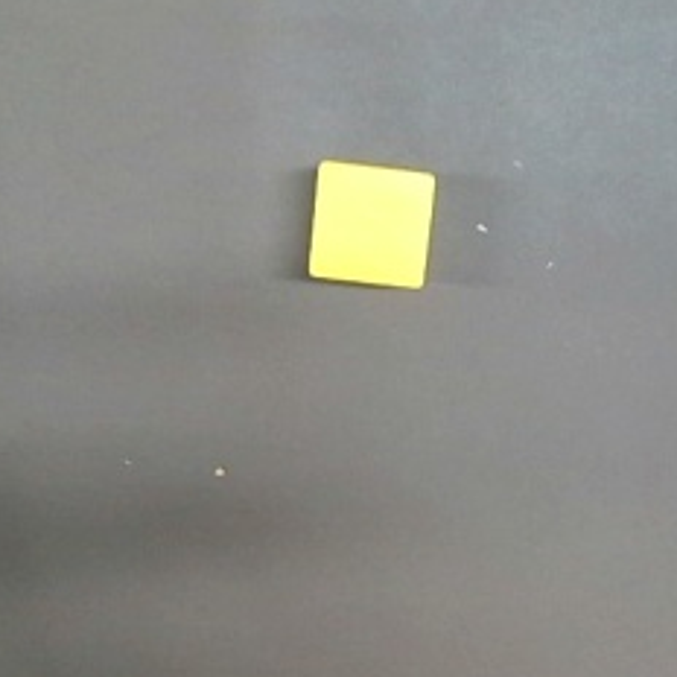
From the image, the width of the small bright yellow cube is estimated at 5.1 centimeters.
